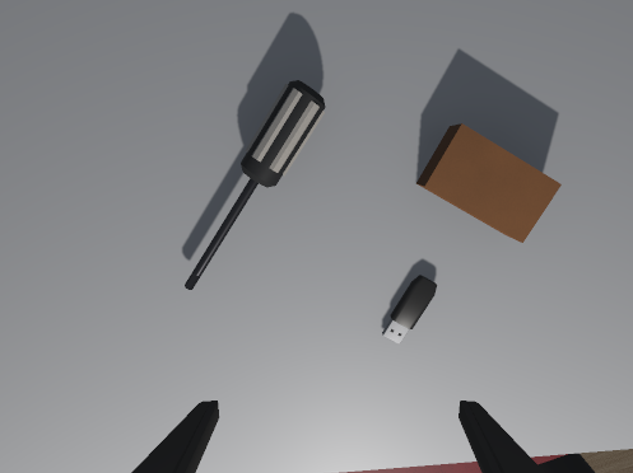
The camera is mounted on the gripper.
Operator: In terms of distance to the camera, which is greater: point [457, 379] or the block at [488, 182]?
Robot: Point [457, 379]
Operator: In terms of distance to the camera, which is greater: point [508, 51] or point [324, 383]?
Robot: Point [324, 383]
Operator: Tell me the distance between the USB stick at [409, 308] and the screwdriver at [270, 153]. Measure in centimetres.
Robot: 11.7cm
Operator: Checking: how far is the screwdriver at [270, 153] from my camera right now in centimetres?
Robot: 21.4cm
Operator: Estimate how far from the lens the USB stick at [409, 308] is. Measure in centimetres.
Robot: 24.2cm
